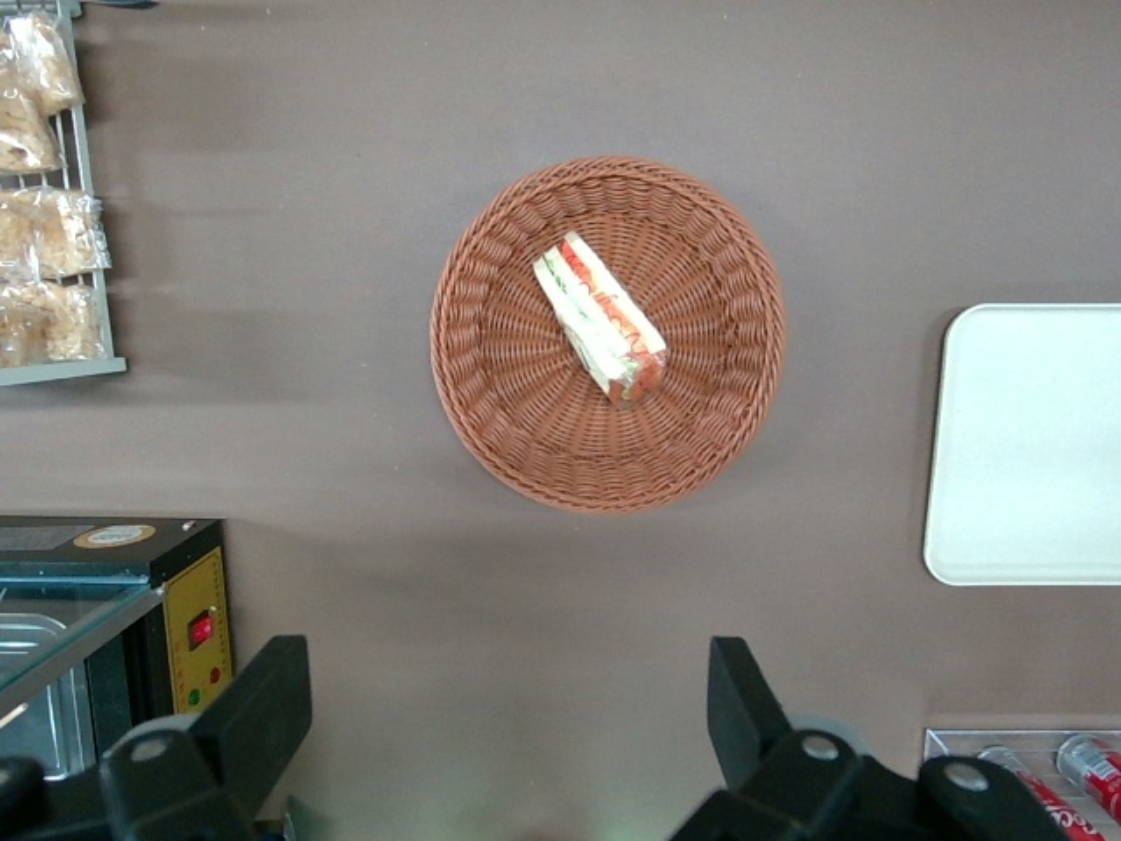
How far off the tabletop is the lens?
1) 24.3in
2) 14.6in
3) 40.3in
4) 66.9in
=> 1)
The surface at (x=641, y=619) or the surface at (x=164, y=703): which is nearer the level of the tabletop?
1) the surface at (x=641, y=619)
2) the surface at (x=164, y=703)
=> 1)
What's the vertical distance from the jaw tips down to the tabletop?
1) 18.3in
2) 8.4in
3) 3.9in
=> 1)
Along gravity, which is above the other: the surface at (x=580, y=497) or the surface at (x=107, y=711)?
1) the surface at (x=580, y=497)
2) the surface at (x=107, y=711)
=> 2)
